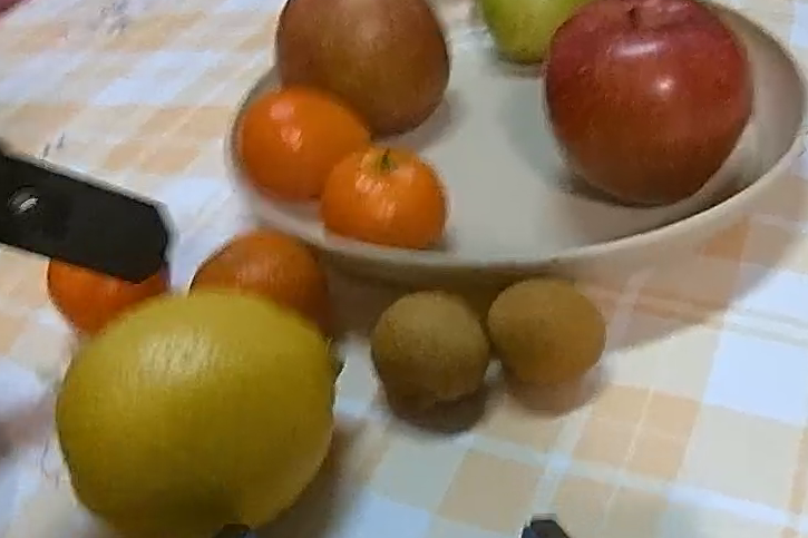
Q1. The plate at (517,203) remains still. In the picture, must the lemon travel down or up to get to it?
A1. Up.

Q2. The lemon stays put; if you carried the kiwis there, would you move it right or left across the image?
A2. Left.

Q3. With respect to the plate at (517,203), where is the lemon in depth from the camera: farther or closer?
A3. Closer.

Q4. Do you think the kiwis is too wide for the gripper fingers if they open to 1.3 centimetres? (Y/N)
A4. Y.

